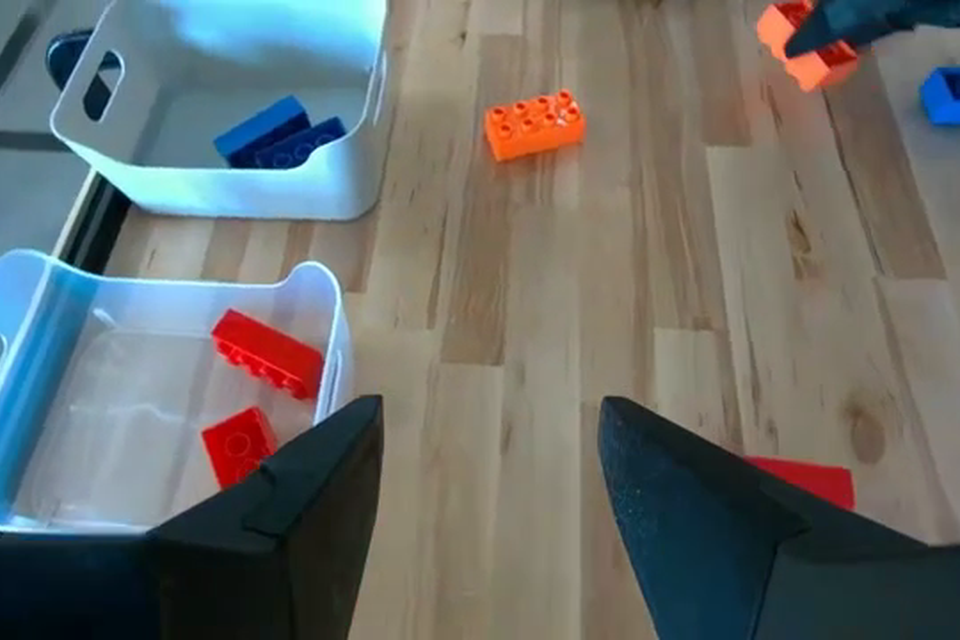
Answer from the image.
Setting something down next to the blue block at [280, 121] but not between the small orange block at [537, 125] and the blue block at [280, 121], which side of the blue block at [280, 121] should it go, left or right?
Left.

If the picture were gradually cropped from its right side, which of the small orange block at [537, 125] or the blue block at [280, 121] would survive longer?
The blue block.

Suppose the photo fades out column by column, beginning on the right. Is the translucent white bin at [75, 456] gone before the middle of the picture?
No.

